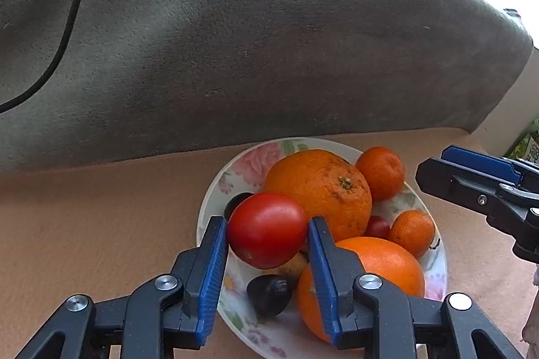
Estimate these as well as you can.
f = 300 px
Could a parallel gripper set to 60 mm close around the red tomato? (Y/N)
Y
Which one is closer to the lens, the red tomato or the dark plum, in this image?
red tomato
